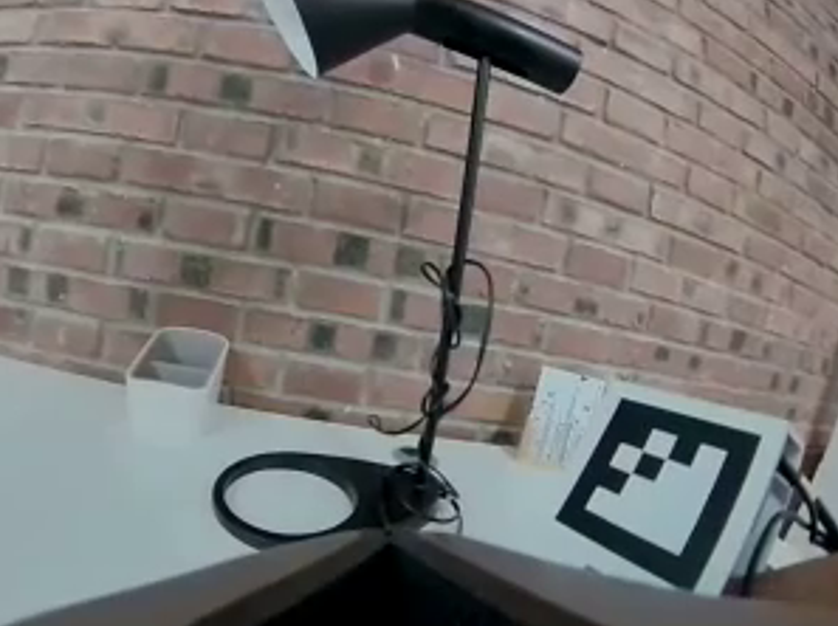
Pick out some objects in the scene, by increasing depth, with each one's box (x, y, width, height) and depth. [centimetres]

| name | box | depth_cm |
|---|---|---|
| black and white marker board | [536, 383, 254, 212] | 10.9 |
| white paper card | [519, 367, 88, 101] | 55.5 |

